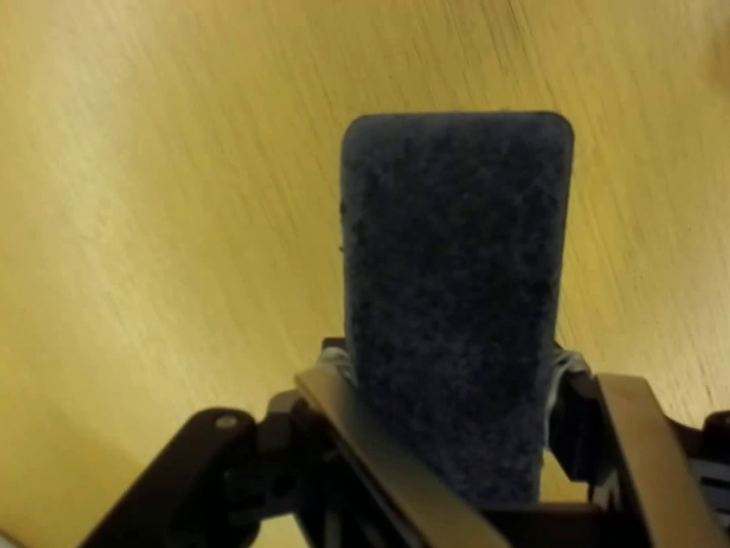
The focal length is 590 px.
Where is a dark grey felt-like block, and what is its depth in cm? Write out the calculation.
Position in the image: (453, 177)
Edges: (346, 299), (556, 312)
Size in the image = √((556 - 346)² + (312 - 299)²) = 210 px
True size ≈ 5.2 cm
Distance = focal length × true size / size in the image = 590 × 5.2 / 210 = 14.6 cm
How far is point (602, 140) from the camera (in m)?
0.268
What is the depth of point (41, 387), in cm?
36.8
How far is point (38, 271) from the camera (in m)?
0.345
